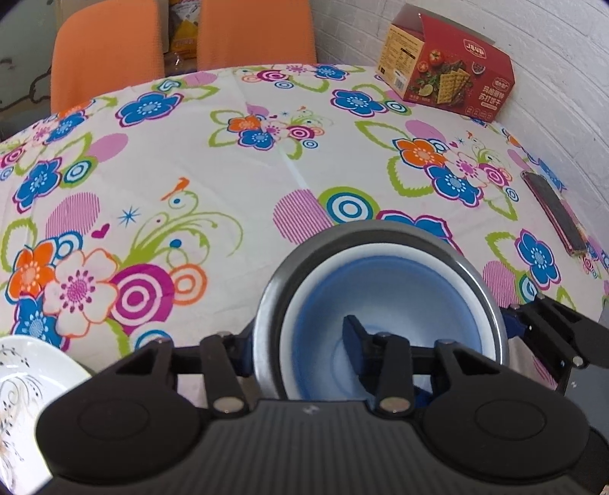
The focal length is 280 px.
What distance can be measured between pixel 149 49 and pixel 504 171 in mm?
836

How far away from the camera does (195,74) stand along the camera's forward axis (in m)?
0.340

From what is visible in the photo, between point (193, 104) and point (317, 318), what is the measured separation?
11.85 inches

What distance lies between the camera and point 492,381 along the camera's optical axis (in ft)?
0.204

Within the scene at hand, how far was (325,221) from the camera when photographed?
0.221 meters

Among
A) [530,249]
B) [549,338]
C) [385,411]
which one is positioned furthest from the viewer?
[530,249]

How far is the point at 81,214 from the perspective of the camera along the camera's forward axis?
18.0 cm

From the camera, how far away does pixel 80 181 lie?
0.198m

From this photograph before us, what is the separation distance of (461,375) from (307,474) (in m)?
0.053

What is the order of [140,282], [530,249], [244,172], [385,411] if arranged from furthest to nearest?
[530,249] > [244,172] > [140,282] > [385,411]

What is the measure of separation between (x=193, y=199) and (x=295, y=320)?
0.144 meters

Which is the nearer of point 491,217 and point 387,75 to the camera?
point 491,217

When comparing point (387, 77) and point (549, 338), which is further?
point (387, 77)

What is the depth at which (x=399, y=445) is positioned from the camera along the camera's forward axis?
4.7 cm

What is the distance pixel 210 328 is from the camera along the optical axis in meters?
0.159

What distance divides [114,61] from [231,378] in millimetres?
847

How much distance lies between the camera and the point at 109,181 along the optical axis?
8.05 inches

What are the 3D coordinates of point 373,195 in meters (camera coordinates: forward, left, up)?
(0.247, -0.053, 0.051)

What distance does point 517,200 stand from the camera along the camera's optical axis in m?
0.308

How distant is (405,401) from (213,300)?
0.452 ft

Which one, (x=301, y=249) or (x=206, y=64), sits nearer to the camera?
(x=301, y=249)

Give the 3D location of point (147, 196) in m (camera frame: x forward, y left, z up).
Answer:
(0.203, 0.139, 0.047)

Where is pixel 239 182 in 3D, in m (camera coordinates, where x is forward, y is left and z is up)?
(0.228, 0.063, 0.059)
